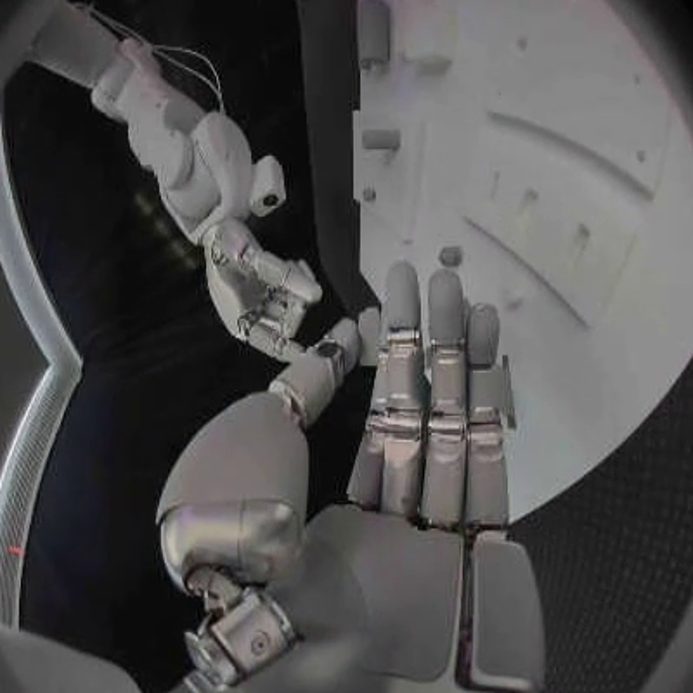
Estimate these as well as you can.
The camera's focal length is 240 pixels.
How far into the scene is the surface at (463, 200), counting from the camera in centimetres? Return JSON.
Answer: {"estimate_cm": 15.9}
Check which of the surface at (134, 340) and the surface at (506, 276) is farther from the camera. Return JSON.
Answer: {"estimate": "surface at (134, 340)"}
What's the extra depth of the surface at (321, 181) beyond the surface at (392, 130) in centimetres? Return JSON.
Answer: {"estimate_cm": 33.6}
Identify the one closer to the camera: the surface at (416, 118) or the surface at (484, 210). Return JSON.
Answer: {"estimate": "surface at (484, 210)"}
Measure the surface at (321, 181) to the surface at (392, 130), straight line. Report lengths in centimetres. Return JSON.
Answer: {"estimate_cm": 38.5}
